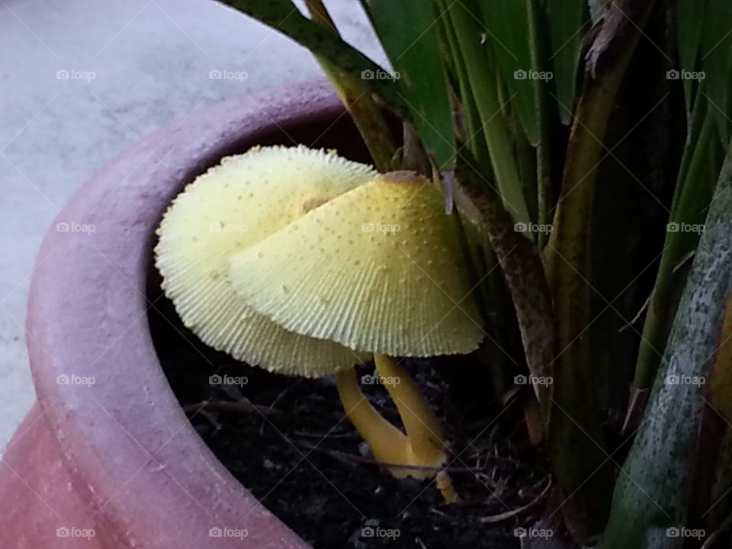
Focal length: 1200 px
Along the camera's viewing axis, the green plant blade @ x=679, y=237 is 26.1 centimetres out.
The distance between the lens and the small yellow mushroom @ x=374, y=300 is 26.3 centimetres.
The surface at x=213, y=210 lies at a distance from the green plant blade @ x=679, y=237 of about 10.9 centimetres.
